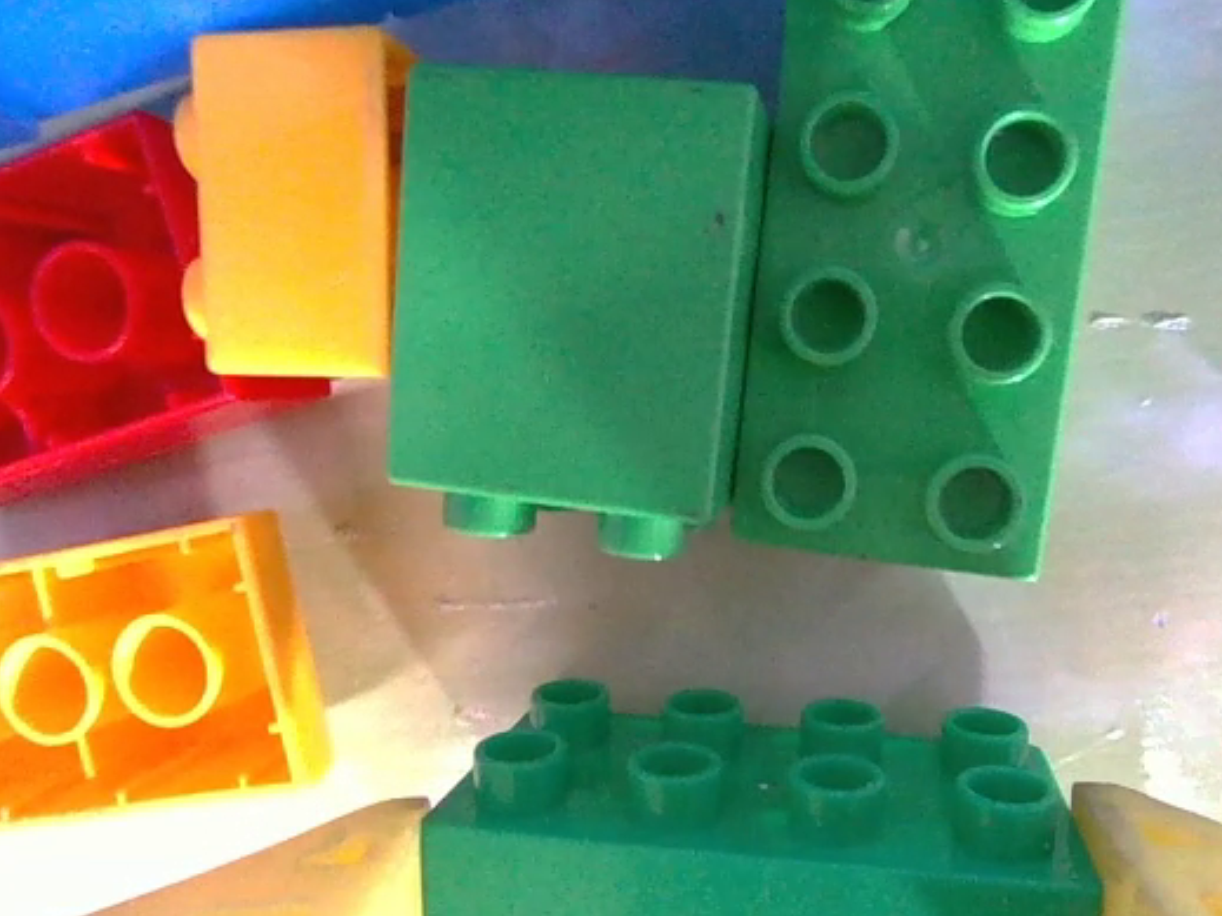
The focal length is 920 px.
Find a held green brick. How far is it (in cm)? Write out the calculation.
Position in the image: (754, 830)
Edge pixels: (423, 852), (1099, 897)
Apparent span = √((1099 − 423)² + (897 − 852)²) = 677 px
Actual span ≈ 5.8 cm
Distance = focal length × actual span / apparent span = 920 × 5.8 / 677 = 7.9 cm
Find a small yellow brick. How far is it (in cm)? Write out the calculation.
Position in the image: (283, 206)
Edge pixels: (274, 374), (298, 31)
Apparent span = √((298 − 274)² + (374 − 31)²) = 344 px
Actual span ≈ 3.1 cm
Distance = focal length × actual span / apparent span = 920 × 3.1 / 344 = 8.3 cm
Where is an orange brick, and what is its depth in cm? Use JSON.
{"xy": [118, 676], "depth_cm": 10.9}
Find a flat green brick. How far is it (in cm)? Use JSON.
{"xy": [931, 229], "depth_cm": 8.7}
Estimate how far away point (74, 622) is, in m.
0.111
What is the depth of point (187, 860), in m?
0.133
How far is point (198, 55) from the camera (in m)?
0.085
